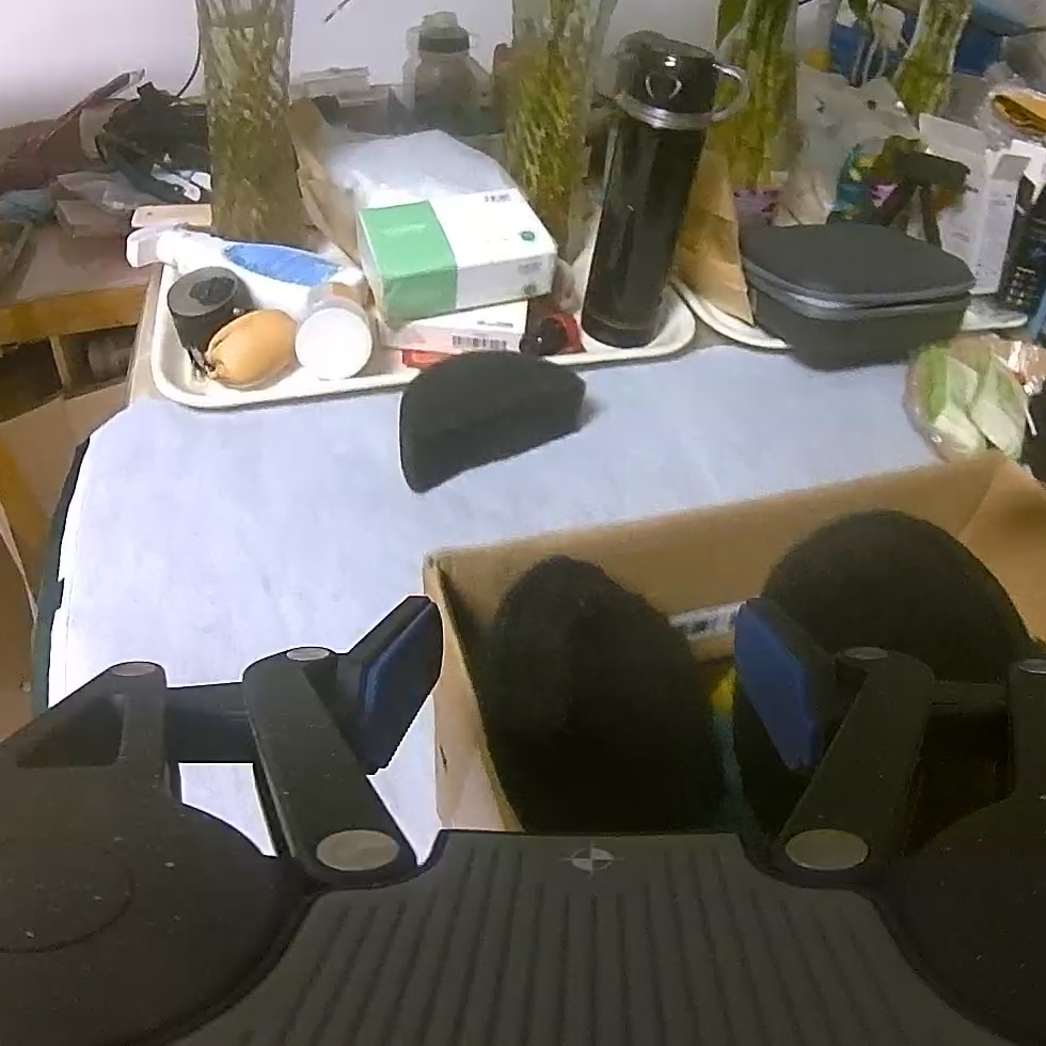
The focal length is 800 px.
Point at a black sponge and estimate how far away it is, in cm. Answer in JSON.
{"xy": [480, 408], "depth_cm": 49.5}
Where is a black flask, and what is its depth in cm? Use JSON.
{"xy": [664, 94], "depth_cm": 50.1}
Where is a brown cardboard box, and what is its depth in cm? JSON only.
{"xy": [694, 561], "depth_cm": 28.0}
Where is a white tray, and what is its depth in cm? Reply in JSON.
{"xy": [178, 383], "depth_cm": 50.5}
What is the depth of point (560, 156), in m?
0.653
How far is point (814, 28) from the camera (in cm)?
116.6
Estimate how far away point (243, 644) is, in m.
0.377
